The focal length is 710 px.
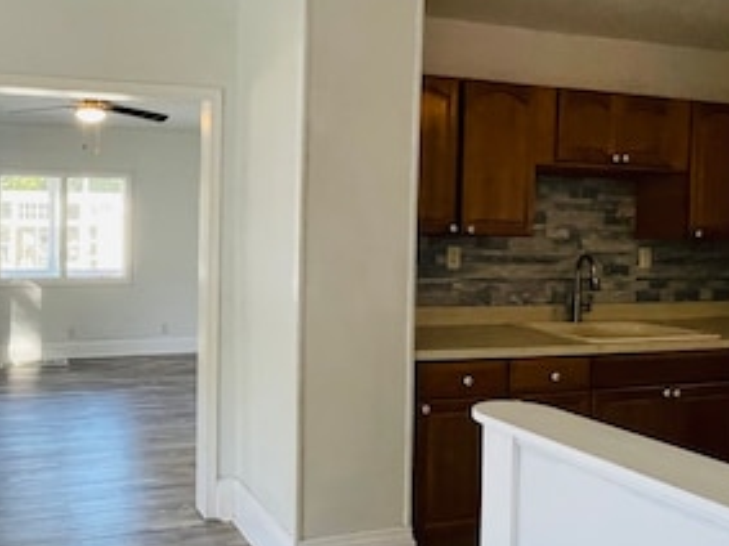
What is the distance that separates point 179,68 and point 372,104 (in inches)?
37.9

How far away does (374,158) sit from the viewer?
290 centimetres

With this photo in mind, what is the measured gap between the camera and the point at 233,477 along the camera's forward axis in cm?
342

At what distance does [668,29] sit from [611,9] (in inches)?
23.5

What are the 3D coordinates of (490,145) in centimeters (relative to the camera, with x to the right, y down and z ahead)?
(54, -62, 362)

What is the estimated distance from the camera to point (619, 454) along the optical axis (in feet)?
4.82

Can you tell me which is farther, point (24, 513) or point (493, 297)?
point (493, 297)

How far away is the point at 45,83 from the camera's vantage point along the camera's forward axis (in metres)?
2.86

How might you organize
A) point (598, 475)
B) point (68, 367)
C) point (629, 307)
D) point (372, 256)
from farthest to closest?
point (68, 367) > point (629, 307) > point (372, 256) > point (598, 475)

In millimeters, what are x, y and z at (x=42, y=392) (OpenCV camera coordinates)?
(-2689, 1005, 5538)

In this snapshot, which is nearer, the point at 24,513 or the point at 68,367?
the point at 24,513

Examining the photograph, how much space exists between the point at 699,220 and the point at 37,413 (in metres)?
4.37

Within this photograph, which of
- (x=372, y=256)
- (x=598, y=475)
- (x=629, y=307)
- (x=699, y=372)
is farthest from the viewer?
(x=629, y=307)

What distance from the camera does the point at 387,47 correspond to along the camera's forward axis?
288cm

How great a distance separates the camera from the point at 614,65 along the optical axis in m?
4.41

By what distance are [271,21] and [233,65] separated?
0.42 metres

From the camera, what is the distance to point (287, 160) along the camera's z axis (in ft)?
9.37

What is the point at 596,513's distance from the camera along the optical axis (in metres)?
1.49

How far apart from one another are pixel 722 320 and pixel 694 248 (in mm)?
437

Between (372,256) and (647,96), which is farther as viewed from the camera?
(647,96)

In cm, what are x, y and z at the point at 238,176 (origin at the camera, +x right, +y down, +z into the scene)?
(-62, -47, 333)

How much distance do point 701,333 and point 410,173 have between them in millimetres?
1944

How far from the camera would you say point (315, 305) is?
281cm
